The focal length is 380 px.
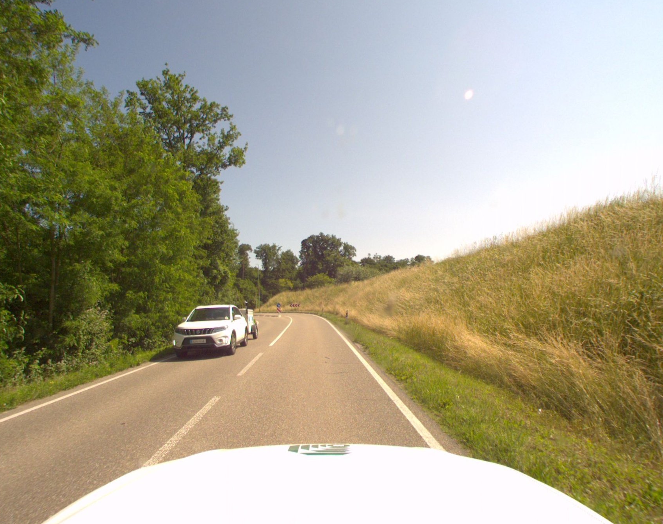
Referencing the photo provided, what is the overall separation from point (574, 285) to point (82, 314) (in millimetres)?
14258

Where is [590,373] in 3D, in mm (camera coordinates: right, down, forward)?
(3685, 1598, 5482)

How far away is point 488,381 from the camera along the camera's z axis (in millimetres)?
6988

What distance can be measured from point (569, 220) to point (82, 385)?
1481 centimetres

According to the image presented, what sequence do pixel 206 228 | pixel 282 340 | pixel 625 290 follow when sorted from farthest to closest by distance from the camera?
pixel 206 228, pixel 282 340, pixel 625 290

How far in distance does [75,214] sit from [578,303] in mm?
13889

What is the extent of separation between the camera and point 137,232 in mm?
16576

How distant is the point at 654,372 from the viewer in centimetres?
520

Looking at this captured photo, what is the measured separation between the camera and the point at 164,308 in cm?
1739

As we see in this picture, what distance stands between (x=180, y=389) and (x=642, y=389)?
711 centimetres

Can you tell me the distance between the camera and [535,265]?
41.9 ft

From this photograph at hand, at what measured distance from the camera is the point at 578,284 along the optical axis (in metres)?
7.97

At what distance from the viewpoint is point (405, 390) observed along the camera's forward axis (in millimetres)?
6178

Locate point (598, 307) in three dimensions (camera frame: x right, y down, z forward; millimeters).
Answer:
(4959, 862, 7286)

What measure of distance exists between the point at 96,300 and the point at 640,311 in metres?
14.7

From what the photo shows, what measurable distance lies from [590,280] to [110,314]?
16.0 meters

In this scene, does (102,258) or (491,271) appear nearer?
(102,258)

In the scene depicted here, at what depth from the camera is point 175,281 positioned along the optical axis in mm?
17799

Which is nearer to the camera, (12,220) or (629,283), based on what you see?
(629,283)

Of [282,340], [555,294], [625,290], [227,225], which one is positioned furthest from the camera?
[227,225]

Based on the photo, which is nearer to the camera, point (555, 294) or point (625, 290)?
point (625, 290)

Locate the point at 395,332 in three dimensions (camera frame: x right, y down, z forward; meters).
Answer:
(2.52, 2.87, 15.24)

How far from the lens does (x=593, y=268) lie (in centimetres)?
890
